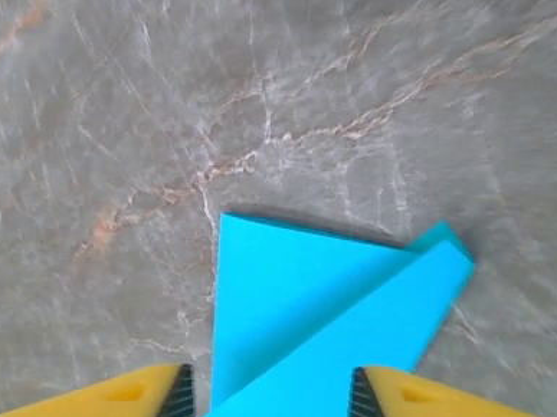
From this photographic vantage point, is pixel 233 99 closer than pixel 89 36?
Yes

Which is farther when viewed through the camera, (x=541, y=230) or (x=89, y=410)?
(x=541, y=230)

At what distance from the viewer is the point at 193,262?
19.9 centimetres

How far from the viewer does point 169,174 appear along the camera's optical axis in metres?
0.200

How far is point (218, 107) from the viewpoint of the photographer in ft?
0.597

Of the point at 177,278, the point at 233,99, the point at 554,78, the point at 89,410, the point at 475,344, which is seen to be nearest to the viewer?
the point at 89,410

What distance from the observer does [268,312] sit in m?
0.174

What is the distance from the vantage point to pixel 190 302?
20.3 cm

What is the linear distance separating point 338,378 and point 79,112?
0.148 m

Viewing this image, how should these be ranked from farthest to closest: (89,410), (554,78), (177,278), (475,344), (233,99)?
(177,278) → (233,99) → (475,344) → (554,78) → (89,410)

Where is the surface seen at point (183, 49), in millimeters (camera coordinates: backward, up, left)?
(-187, 54, 32)

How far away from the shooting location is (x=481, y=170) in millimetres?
135

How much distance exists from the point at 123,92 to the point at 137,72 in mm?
11

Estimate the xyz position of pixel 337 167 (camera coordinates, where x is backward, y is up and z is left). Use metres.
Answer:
(-0.159, 0.012, -0.017)

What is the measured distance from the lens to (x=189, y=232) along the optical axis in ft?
0.650

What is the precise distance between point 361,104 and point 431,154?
2.4 cm

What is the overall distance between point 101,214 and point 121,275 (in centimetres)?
2.6

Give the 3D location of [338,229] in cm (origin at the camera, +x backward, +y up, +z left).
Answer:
(-16.2, -0.6, -1.7)

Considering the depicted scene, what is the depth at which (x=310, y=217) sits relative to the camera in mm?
167

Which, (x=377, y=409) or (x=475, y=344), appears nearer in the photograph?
(x=377, y=409)

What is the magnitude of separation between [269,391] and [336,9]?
108 millimetres

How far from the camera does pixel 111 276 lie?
0.228 meters

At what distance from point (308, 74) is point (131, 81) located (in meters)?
0.078
